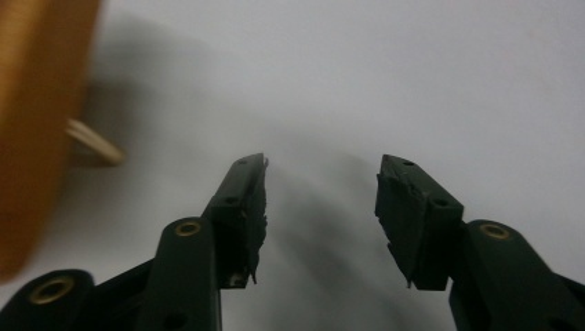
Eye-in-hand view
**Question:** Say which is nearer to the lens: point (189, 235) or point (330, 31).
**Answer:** That's point (189, 235).

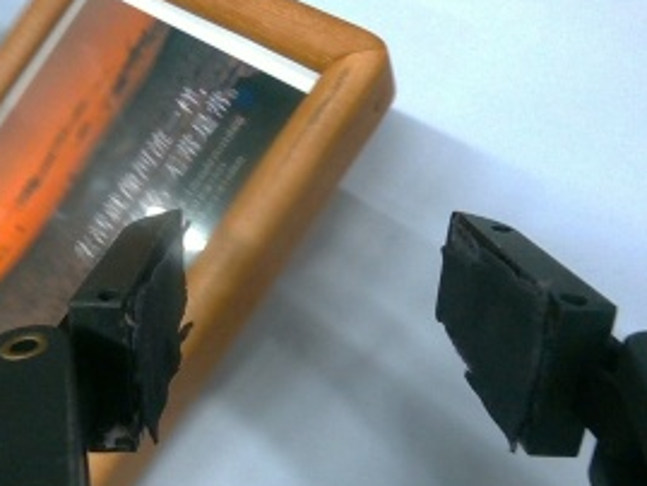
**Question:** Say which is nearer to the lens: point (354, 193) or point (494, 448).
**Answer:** That's point (494, 448).

